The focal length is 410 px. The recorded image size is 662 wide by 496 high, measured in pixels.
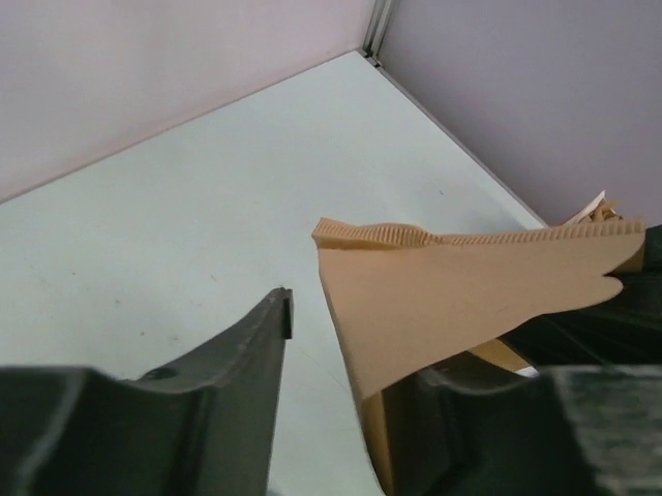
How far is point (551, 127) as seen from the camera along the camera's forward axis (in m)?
0.646

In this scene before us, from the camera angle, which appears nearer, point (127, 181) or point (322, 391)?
point (322, 391)

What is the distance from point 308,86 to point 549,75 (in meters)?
0.385

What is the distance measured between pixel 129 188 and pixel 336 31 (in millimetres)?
447

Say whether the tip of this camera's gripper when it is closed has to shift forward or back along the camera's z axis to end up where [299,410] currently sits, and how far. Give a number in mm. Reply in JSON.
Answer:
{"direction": "forward", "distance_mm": 317}

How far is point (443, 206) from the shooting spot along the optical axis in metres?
0.648

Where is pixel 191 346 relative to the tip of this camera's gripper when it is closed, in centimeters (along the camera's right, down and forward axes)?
(-16.5, 9.5, 32.3)

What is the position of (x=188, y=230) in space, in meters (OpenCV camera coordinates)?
(-0.193, -0.027, 0.535)

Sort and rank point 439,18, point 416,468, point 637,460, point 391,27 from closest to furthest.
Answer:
point 637,460
point 416,468
point 439,18
point 391,27

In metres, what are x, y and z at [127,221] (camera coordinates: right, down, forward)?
(-0.269, -0.038, 0.523)

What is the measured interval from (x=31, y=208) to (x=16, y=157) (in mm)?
63

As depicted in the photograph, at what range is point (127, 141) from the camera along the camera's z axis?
572 millimetres

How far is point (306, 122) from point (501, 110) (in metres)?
0.337

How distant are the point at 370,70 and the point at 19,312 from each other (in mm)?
664

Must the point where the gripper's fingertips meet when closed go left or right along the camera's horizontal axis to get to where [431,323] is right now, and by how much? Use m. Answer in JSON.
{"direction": "right", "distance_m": 0.029}

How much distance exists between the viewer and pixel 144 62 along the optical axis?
0.501 m

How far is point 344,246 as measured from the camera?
16.9cm

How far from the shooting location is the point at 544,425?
36 millimetres

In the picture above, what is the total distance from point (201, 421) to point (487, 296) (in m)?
0.095

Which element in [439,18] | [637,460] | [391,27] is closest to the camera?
[637,460]

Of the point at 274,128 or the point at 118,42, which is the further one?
the point at 274,128

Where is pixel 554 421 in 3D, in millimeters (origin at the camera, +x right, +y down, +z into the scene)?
(19, 15, 35)

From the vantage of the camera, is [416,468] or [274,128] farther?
[274,128]

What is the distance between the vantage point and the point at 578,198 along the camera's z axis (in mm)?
672

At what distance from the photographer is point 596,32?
0.537 meters

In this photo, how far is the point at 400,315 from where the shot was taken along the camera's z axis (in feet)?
0.385

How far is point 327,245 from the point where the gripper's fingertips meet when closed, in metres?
0.031
